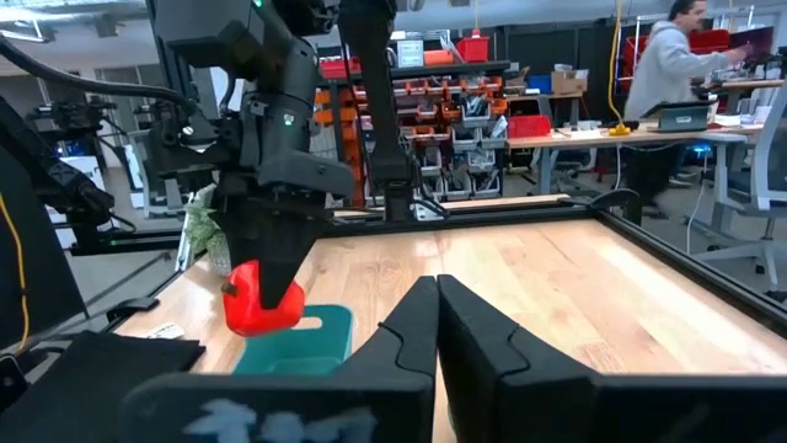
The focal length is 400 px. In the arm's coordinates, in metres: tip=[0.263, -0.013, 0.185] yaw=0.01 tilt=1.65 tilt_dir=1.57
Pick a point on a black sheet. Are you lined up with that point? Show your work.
Black sheet: at (64, 412)
Spot straight below the gripper: below the image
Gap right in the image ≈ -0.300 m
Gap up in the image ≈ 0.173 m
Image right, in the arm's axes = (cos(yaw), sin(yaw)) = (cos(0.01), sin(0.01)) = (1.000, 0.010)
Image up, in the arm's axes = (-sin(yaw), cos(yaw)) = (-0.010, 1.000)
Move = gap right * image right + gap up * image up = -0.300 * (1.000, 0.010) + 0.173 * (-0.010, 1.000) = (-0.302, 0.170) m
Target = tip + move = (0.263, -0.013) + (-0.302, 0.170) = (-0.039, 0.157) m
Distance to move = sqrt((-0.302)^2 + 0.170^2) = 0.347 m
Lined up (within 0.02 m)? 0.347 >= 0.02, so no
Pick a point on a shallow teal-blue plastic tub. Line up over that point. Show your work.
Shallow teal-blue plastic tub: at (293, 351)
Spot straight below the gripper: below the image
Gap right in the image ≈ -0.121 m
Gap up in the image ≈ 0.233 m
Image right, in the arm's axes = (cos(yaw), sin(yaw)) = (cos(0.01), sin(0.01)) = (1.000, 0.010)
Image up, in the arm's axes = (-sin(yaw), cos(yaw)) = (-0.010, 1.000)
Move = gap right * image right + gap up * image up = -0.121 * (1.000, 0.010) + 0.233 * (-0.010, 1.000) = (-0.123, 0.232) m
Target = tip + move = (0.263, -0.013) + (-0.123, 0.232) = (0.140, 0.219) m
Distance to move = sqrt((-0.123)^2 + 0.232^2) = 0.263 m
Lined up already (within 0.02 m)? 0.263 >= 0.02, so no
